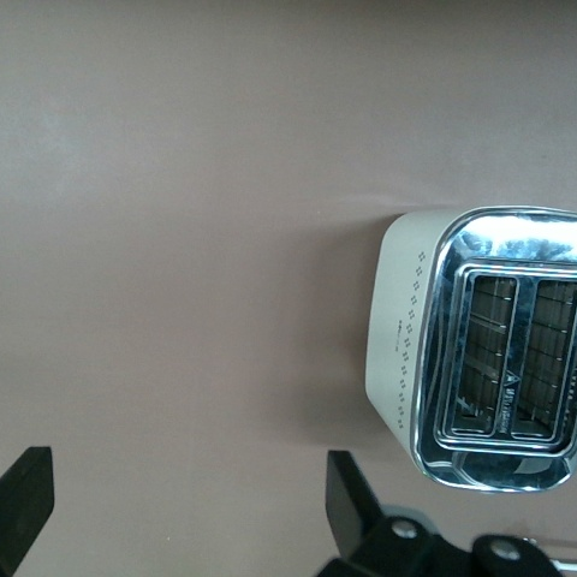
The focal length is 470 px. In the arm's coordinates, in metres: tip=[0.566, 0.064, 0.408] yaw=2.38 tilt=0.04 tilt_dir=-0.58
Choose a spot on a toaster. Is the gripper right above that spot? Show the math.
Toaster: at (487, 331)
Going straight down, the gripper lands at: (226, 297)
Offset right in the image ≈ 0.240 m
Offset up in the image ≈ -0.013 m
Image right, in the arm's axes = (cos(yaw), sin(yaw)) = (cos(2.38), sin(2.38)) = (-0.724, 0.690)
Image up, in the arm's axes = (-sin(yaw), cos(yaw)) = (-0.690, -0.724)
Move = offset right × image right + offset up × image up = 0.240 × (-0.724, 0.690) + (-0.013) × (-0.690, -0.724) = (-0.165, 0.175) m
Target = tip + move = (0.566, 0.064) + (-0.165, 0.175) = (0.401, 0.239) m
Length of the move = √((-0.165)² + 0.175²) = 0.241 m
Lined up (within 0.02 m)? 0.241 ≥ 0.02, so no
